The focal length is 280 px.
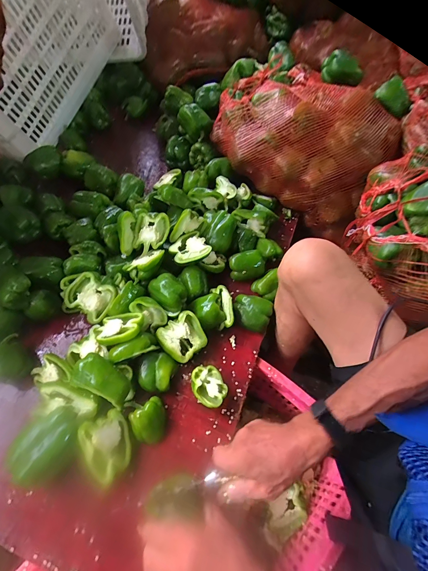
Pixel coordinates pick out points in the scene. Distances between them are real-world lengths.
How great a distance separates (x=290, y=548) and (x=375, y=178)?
737 millimetres

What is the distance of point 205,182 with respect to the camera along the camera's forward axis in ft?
2.356

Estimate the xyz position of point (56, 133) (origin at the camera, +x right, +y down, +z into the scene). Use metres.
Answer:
(-0.447, -0.432, 0.799)

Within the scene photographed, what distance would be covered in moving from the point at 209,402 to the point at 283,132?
59.8 cm

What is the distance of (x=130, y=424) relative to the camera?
465mm

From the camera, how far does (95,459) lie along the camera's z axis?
41.5cm

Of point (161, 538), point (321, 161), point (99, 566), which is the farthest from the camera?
point (321, 161)

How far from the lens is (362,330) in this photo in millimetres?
408

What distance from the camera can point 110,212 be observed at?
25.12 inches

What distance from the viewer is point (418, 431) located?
291 mm

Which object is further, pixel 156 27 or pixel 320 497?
pixel 156 27

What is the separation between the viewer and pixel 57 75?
725 millimetres

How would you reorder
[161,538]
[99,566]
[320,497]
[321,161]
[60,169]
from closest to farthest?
1. [161,538]
2. [99,566]
3. [320,497]
4. [321,161]
5. [60,169]

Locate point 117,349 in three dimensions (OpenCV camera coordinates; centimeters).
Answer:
(-16.9, 11.2, 49.2)

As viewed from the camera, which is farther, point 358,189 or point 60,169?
point 60,169

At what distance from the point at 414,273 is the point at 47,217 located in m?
0.769

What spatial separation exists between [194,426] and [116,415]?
0.132 meters

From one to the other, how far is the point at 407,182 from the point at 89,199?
2.177ft

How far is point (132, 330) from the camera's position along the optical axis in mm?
491

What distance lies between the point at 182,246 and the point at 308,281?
0.300 meters

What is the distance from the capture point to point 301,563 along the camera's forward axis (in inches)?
17.47

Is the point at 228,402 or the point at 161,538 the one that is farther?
the point at 228,402

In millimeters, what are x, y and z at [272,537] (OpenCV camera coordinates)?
(111, 478, 533)
